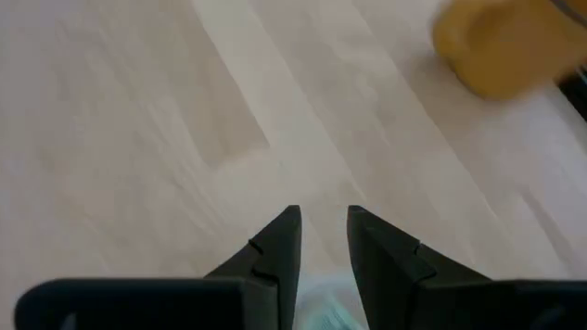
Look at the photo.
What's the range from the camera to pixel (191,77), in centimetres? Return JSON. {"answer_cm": 22.7}
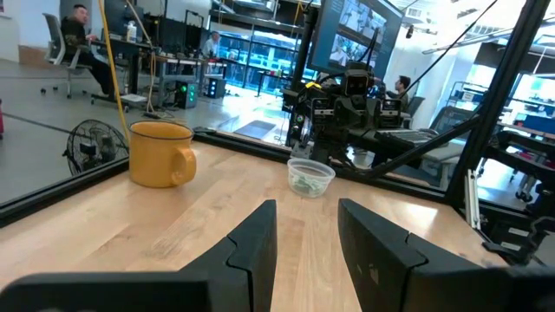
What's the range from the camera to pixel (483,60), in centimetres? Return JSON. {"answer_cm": 452.2}
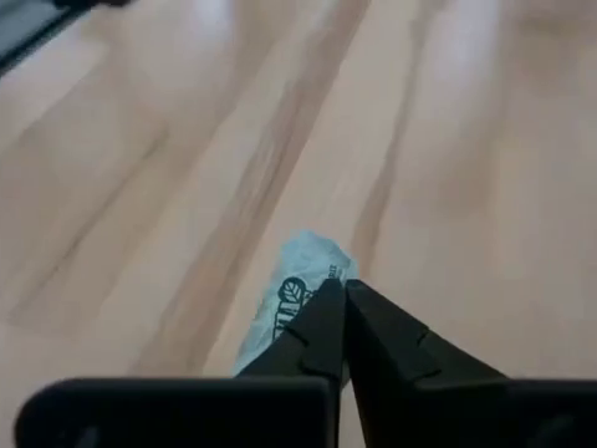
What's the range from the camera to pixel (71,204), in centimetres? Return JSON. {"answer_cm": 17.6}
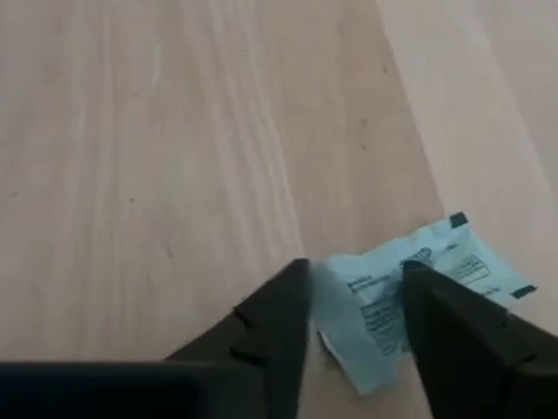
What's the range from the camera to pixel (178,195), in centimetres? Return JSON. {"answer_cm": 10.5}
